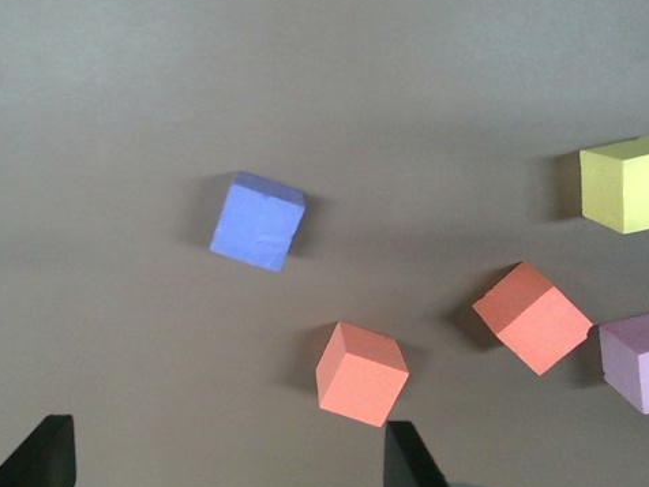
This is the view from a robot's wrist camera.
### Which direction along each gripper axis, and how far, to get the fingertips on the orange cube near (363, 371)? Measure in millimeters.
95 millimeters right, then 69 millimeters down, then 282 millimeters forward

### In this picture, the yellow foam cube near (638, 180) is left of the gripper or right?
right

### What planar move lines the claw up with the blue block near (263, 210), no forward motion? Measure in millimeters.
10 millimeters right, then 69 millimeters up

